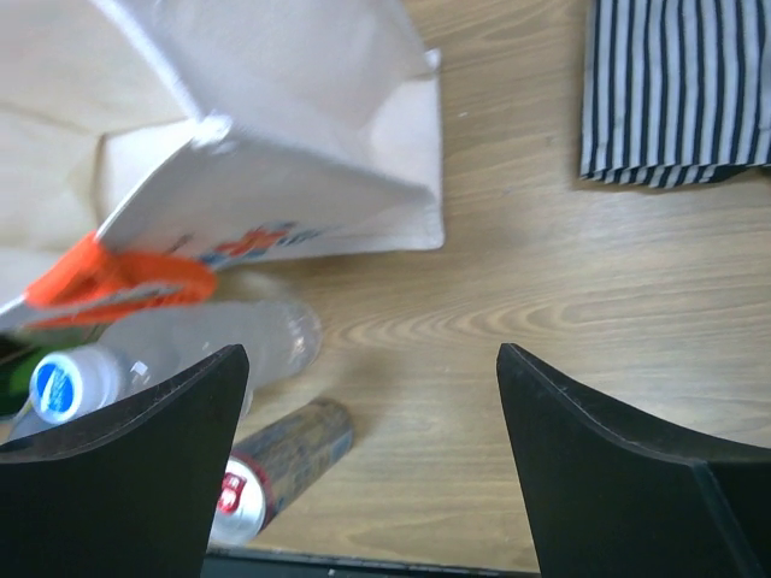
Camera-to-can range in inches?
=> Approximately 11.1 inches.
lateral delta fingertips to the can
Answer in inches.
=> I'd say 2.5 inches left.
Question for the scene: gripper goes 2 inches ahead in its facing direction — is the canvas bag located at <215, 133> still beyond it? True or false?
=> False.
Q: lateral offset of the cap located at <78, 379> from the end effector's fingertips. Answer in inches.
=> Looks like 5.1 inches left.
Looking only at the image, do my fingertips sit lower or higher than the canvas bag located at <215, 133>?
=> In the image, the fingertips appear lower than the canvas bag located at <215, 133>.
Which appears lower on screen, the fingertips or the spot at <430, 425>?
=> In the image, the spot at <430, 425> appears lower than the fingertips.
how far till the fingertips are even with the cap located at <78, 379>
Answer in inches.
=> It's 0.9 inches.
